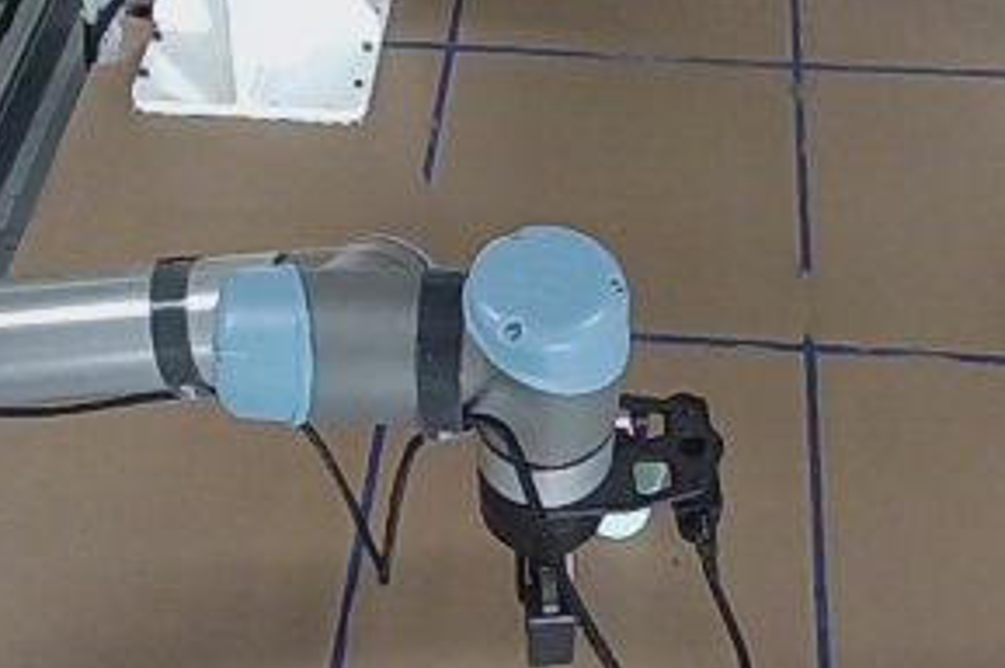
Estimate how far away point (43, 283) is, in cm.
72.9
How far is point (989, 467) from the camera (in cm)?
116.1
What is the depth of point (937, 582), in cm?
109.6
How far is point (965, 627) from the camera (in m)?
1.072
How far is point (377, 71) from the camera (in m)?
1.449
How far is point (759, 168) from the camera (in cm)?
137.3
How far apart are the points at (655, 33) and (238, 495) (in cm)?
73.4
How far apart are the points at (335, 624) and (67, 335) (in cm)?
43.7
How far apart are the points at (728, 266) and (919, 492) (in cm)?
30.3
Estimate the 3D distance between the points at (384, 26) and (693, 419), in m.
0.917
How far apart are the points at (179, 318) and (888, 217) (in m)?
0.839
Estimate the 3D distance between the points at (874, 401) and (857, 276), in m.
0.150
